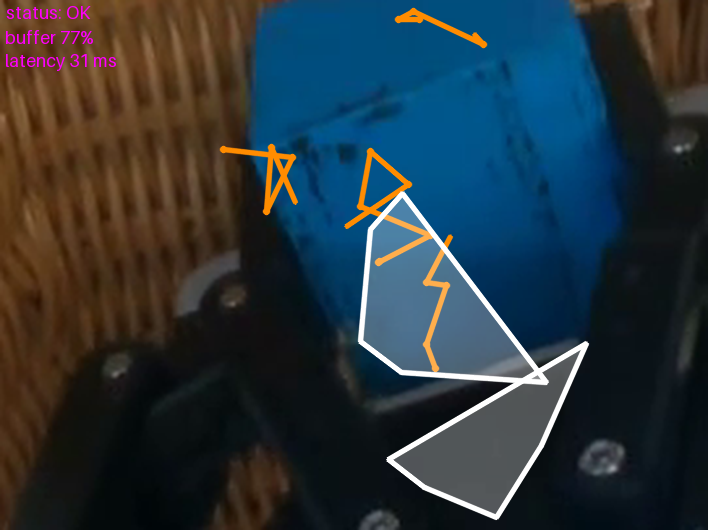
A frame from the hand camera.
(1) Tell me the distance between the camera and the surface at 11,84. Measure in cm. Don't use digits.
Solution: Twenty-nine centimetres.
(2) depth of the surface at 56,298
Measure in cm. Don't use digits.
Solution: Thirty-one centimetres.
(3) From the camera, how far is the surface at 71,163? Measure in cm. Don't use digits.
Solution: Thirty centimetres.
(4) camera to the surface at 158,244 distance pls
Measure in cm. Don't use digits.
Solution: Thirty-one centimetres.
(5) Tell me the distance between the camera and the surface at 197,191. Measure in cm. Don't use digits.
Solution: Thirty centimetres.
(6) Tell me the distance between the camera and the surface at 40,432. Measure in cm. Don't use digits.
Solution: Thirty-one centimetres.
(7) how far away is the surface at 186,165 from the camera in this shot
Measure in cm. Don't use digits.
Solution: Thirty centimetres.
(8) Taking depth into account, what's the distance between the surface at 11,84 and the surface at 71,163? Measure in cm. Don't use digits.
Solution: Two centimetres.
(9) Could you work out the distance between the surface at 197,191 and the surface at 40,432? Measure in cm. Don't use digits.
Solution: Six centimetres.
